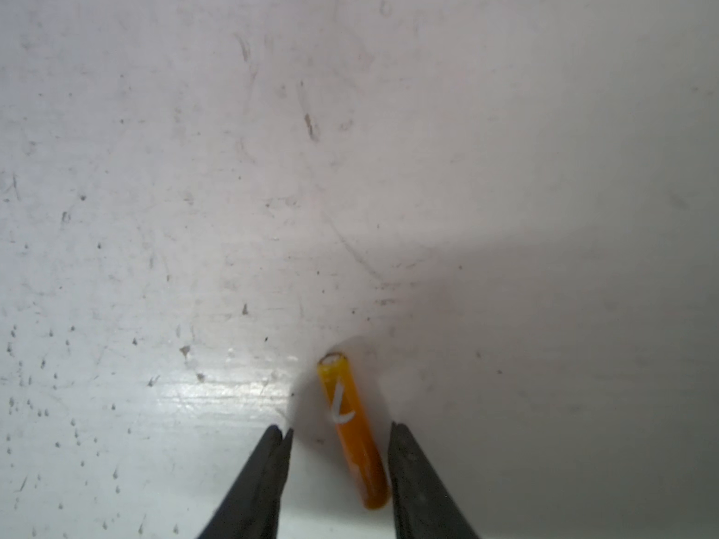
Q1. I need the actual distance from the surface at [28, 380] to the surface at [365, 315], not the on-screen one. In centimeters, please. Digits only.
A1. 12.4

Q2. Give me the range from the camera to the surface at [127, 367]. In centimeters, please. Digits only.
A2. 10.3

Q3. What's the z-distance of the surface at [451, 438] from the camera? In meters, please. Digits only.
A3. 0.101

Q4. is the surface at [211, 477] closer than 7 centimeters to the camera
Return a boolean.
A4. false

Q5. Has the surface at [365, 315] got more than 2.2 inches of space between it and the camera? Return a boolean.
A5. true

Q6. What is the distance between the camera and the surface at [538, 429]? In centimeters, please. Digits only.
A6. 9.9

